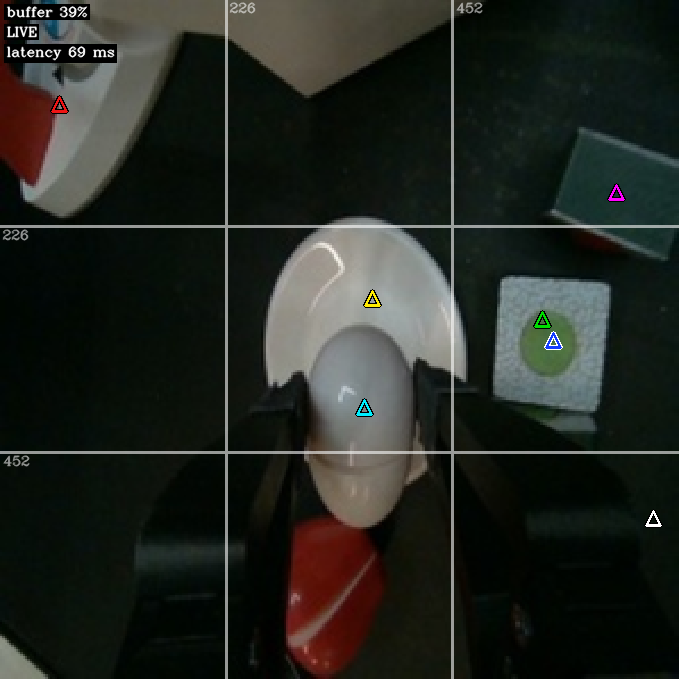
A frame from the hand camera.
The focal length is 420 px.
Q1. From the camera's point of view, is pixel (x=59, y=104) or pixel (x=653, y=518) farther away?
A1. Farther: pixel (x=59, y=104)

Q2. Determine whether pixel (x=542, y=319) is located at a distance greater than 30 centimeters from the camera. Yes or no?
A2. no

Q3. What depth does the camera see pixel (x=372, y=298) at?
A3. Depth: 22.1 centimeters.

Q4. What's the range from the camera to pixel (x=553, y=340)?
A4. Close to 17.4 centimeters.

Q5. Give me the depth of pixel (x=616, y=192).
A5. It's about 14.5 centimeters away.

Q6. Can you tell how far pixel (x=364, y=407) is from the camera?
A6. Its depth is about 12.6 centimeters.

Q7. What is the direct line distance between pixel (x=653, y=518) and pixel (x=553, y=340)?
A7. About 7.7 centimeters, straight-line.

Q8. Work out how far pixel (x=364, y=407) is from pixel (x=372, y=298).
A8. I get 10.1 centimeters.

